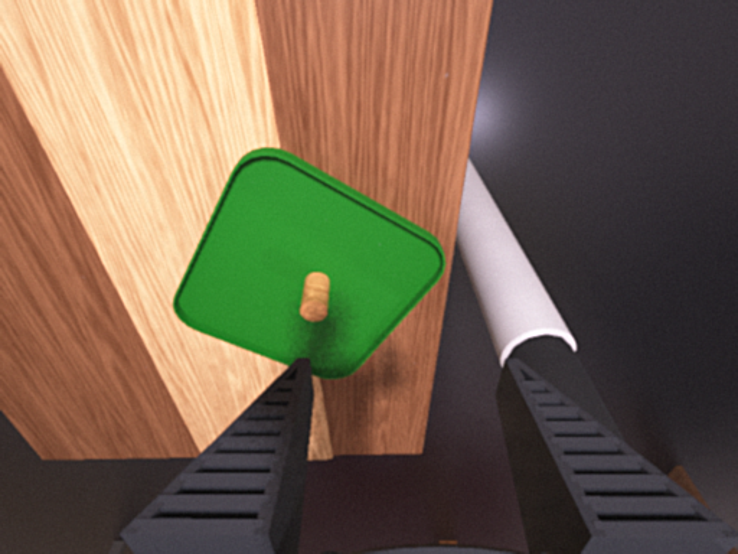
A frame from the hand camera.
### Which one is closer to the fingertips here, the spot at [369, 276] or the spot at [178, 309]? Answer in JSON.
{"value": "spot at [369, 276]"}

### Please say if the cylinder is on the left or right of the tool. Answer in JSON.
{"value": "left"}

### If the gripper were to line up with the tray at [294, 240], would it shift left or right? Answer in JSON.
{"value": "left"}

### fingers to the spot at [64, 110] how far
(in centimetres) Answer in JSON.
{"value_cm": 38.0}

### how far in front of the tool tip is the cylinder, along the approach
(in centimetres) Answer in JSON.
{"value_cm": 23.6}

